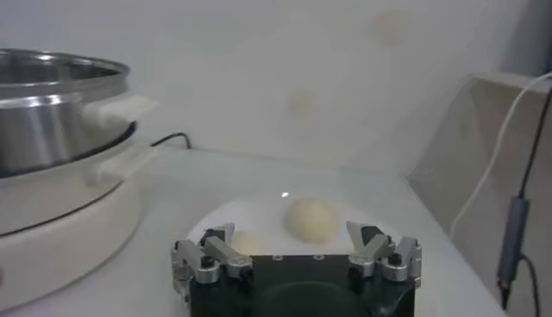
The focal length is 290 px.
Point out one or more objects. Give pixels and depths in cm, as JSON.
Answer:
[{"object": "steamer", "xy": [51, 112], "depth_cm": 24.2}]

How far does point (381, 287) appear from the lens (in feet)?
0.46

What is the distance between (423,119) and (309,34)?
292 mm

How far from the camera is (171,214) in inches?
17.72

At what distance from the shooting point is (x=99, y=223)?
1.039 ft

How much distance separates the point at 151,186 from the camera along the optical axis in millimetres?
518

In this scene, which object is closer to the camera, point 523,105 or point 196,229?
point 196,229

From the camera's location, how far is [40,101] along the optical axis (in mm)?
233

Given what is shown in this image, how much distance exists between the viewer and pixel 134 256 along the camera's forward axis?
364 millimetres

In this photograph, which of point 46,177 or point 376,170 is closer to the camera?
point 46,177

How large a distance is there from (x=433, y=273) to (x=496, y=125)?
37.5cm

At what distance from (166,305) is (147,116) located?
0.46 m

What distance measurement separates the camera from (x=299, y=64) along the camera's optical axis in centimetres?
56.9

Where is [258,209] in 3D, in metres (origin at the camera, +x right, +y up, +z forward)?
(-0.035, -0.079, 0.472)

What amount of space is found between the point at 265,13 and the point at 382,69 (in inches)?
9.86

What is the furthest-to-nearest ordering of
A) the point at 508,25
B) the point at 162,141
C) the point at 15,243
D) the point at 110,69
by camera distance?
the point at 162,141 > the point at 508,25 > the point at 110,69 > the point at 15,243

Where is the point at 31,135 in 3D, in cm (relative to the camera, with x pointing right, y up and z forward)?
(-20.5, 2.2, 23.4)

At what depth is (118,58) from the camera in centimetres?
60.9
